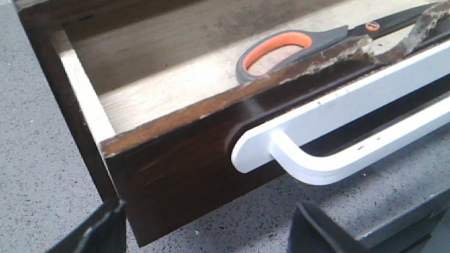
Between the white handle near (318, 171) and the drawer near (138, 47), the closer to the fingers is the white handle.
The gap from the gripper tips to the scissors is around 0.219 metres.
